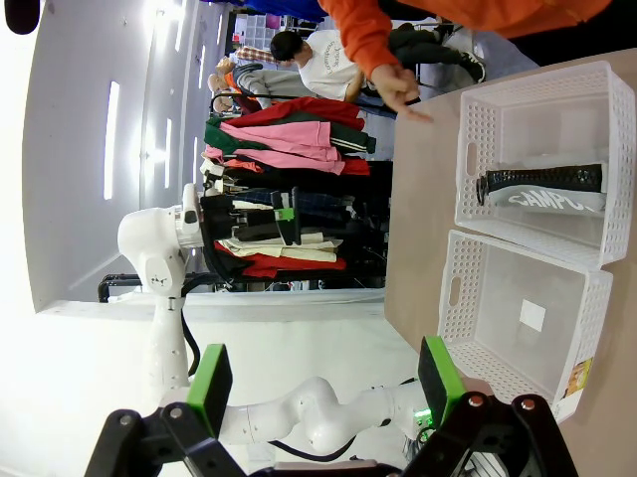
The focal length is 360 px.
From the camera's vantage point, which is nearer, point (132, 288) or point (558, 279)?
point (558, 279)

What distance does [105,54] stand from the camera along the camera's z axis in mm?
2434

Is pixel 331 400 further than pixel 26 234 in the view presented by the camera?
No

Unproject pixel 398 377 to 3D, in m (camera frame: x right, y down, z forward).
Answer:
(0.450, 0.780, 2.010)

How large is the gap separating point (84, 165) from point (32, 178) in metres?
0.761

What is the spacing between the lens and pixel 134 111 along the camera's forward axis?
134.65 inches

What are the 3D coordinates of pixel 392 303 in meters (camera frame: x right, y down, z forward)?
(0.194, 0.162, 0.981)

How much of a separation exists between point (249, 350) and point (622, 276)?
176.3 centimetres

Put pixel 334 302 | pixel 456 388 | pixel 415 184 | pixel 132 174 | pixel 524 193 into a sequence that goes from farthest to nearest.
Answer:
pixel 132 174 → pixel 334 302 → pixel 415 184 → pixel 524 193 → pixel 456 388

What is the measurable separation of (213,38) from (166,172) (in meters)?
2.752

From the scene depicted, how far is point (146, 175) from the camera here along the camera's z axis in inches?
155.65

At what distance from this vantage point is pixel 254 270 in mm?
2088

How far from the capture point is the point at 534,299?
45.0cm

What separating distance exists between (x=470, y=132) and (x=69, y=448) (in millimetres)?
2701

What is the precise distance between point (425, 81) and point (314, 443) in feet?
7.406

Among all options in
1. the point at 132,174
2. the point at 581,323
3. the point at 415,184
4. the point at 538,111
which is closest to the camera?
the point at 581,323

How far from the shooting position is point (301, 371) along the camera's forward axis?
1.901 meters

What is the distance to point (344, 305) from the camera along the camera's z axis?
2203mm

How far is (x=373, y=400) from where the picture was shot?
92.4cm

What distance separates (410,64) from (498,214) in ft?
5.551

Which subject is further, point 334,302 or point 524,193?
point 334,302

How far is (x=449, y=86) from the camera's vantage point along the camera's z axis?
1952 mm

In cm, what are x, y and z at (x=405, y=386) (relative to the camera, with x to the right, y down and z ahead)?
(24.3, 41.3, 98.7)
